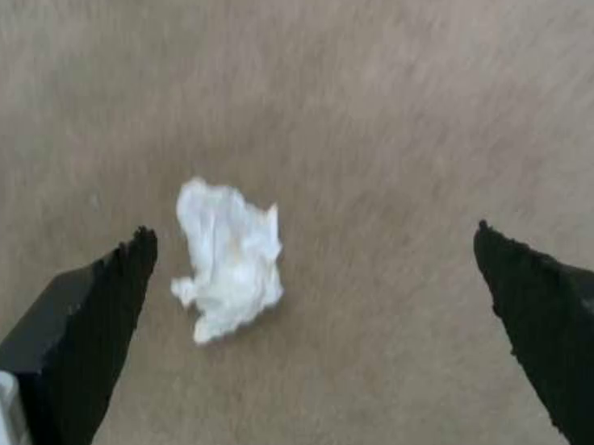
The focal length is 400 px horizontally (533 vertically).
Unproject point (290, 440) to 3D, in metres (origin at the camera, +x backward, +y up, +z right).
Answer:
(-0.294, -0.125, -0.005)

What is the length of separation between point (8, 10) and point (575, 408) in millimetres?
647

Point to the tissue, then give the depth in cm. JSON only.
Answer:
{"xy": [230, 258], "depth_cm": 33.3}

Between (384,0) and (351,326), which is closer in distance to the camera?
(351,326)

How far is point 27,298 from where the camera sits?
0.35 meters

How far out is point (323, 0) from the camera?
1.572 feet

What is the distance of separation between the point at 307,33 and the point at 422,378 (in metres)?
0.31

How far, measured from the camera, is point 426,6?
0.47m

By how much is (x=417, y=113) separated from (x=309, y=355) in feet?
0.71

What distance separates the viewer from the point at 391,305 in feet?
1.08

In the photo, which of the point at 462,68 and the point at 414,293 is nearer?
the point at 414,293

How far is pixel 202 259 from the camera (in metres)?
0.33

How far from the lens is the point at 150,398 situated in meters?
0.31

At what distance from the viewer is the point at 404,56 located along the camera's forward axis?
43.8 cm

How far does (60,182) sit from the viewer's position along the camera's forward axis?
1.312ft

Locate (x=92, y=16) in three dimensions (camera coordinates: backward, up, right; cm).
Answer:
(-49.3, 19.3, -25.6)

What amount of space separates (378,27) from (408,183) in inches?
6.33

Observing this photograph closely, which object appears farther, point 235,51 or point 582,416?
point 235,51
